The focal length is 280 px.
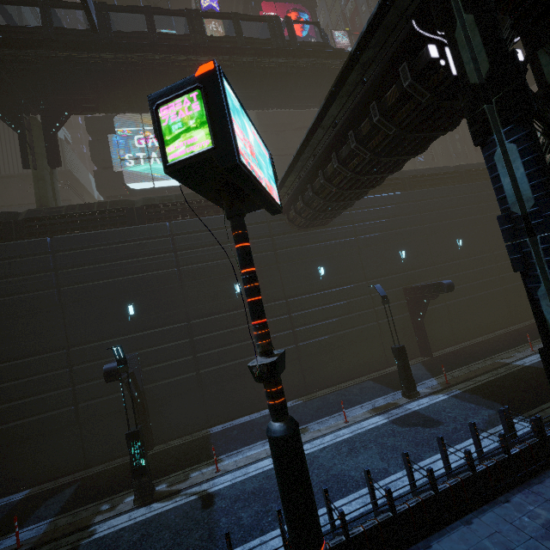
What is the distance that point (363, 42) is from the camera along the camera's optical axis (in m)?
7.30

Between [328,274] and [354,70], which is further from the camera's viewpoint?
[328,274]

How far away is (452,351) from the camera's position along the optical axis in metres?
18.7

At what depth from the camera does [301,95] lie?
24.4 metres

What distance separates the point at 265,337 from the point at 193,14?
25.0 metres

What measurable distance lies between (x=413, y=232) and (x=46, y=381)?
24202 mm

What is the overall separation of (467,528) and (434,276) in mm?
16958

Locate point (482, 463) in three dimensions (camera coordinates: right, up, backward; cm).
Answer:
(550, -499, -728)

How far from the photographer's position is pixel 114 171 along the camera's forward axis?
2578 cm

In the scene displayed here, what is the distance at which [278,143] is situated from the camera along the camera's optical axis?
3095 cm

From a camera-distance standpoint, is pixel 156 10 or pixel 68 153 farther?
pixel 68 153

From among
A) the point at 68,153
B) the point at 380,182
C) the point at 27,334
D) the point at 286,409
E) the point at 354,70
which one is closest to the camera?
the point at 286,409

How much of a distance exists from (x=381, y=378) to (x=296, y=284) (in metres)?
7.74

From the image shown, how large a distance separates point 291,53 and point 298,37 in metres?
15.4

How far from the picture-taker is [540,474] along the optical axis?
7211mm

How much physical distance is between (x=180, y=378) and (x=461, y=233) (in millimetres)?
23083

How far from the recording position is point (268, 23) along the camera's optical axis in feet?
68.4

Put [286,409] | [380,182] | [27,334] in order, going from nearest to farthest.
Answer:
[286,409]
[380,182]
[27,334]

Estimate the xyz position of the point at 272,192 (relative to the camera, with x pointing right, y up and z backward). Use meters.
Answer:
(-0.04, 1.68, -5.57)

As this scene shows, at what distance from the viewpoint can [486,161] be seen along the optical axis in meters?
6.15

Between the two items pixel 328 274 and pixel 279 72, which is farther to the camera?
pixel 279 72

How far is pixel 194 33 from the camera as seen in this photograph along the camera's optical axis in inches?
753

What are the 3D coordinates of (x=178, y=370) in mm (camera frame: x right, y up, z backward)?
(-5315, -5267, -15117)
